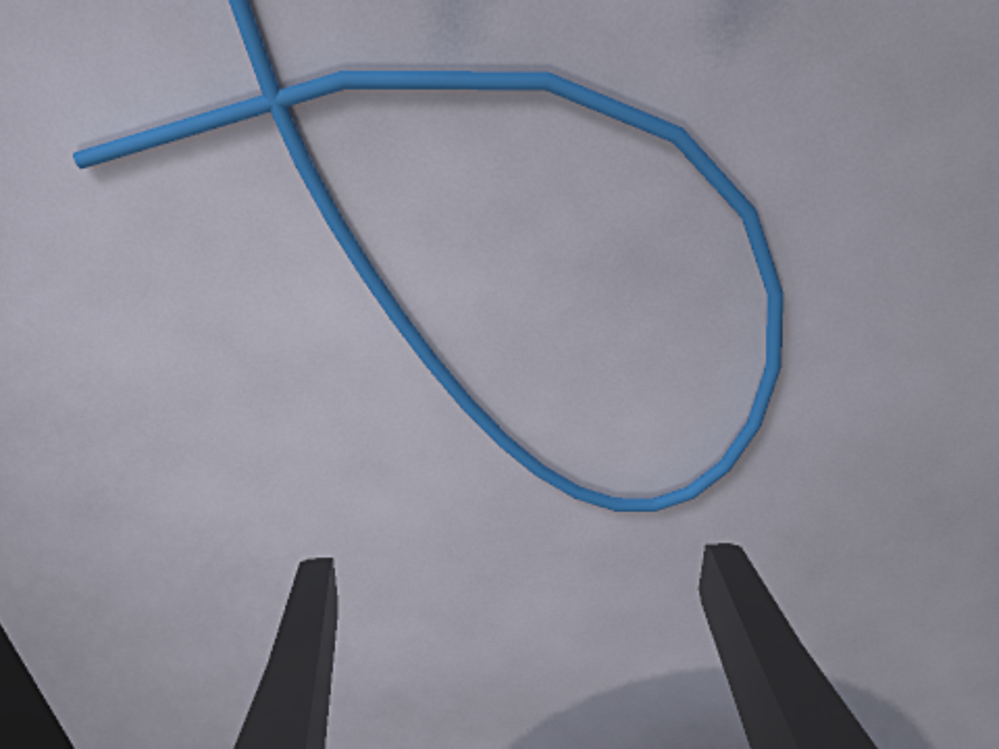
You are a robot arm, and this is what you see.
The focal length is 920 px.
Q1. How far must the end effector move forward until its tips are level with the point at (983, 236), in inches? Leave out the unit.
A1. 4

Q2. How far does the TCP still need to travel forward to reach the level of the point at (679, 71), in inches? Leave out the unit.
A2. 4

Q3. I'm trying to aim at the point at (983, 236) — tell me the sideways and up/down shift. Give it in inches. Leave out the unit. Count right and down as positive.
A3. 5, 0

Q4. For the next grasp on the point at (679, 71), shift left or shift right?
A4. right

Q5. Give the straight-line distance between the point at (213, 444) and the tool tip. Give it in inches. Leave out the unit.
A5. 5

